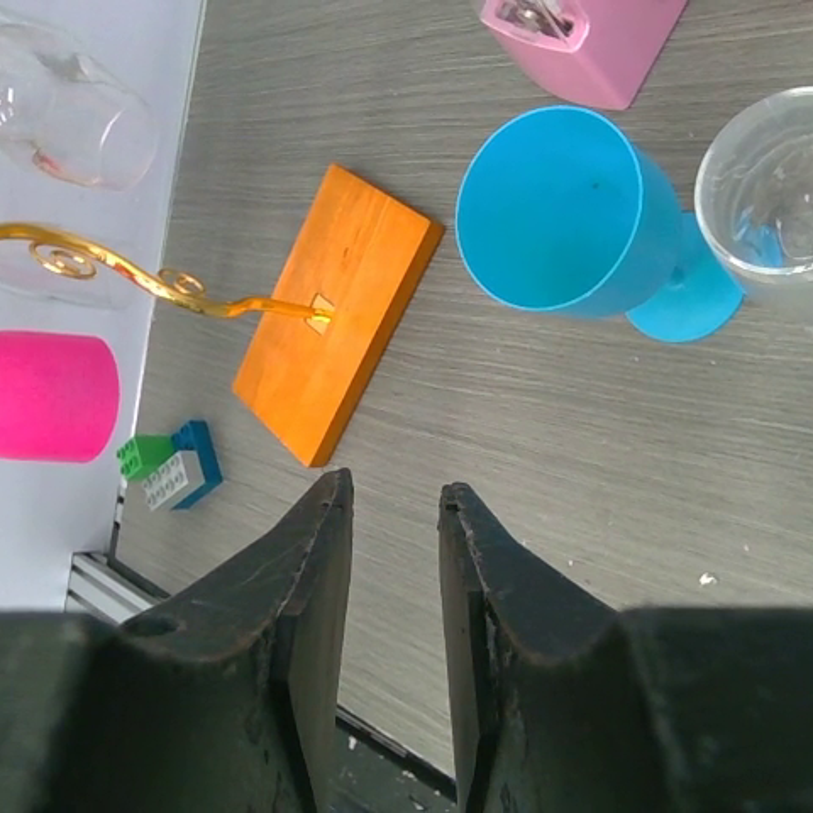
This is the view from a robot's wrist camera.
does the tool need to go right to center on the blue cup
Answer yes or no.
yes
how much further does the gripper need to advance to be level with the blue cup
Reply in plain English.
22.1 centimetres or so.
